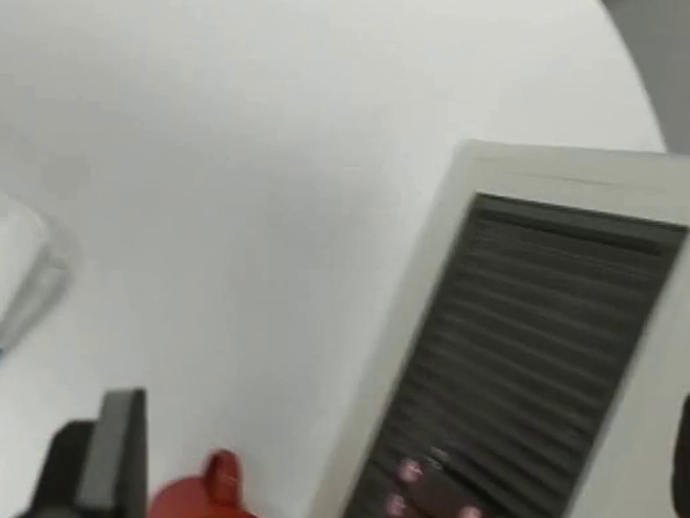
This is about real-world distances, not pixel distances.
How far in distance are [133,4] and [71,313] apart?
20.1 cm

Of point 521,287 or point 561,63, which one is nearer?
point 521,287

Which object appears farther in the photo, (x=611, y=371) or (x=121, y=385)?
(x=121, y=385)

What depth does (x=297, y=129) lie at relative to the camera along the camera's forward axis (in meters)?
0.657

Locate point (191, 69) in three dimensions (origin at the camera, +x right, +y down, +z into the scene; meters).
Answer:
(-0.100, -0.122, 0.624)

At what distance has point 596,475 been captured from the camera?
0.517 m

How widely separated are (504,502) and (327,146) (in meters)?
0.260

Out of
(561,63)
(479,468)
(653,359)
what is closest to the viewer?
(653,359)

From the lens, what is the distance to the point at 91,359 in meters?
0.627

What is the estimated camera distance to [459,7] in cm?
68.5

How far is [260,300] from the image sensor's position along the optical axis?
66.6 cm

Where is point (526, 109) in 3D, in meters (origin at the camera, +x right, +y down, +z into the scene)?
(0.126, -0.105, 0.714)

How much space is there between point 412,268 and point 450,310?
0.156ft

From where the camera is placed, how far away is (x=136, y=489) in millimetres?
129

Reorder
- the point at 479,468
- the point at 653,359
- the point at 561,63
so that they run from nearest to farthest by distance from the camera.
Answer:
the point at 653,359, the point at 479,468, the point at 561,63

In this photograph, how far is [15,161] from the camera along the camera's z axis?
1.938 feet

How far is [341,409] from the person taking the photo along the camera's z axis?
2.307 ft

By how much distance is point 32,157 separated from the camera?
59.5cm

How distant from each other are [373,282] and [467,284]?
70mm

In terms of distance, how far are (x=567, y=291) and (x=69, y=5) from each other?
1.135 feet

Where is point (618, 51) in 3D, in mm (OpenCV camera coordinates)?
(193, -147, 733)

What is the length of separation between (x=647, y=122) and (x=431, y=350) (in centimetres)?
24.0

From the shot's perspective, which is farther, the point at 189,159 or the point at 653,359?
the point at 189,159
